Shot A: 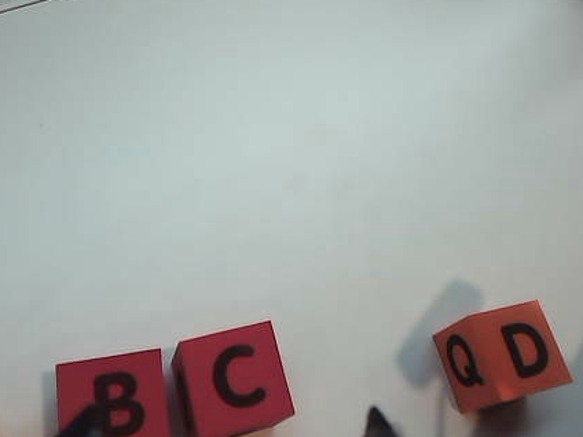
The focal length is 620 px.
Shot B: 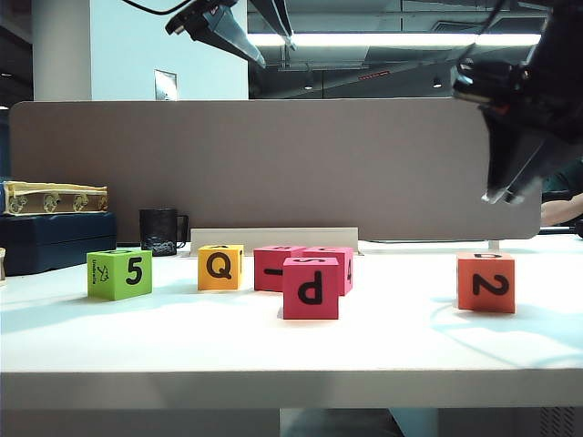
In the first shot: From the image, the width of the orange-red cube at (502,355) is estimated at 3 inches.
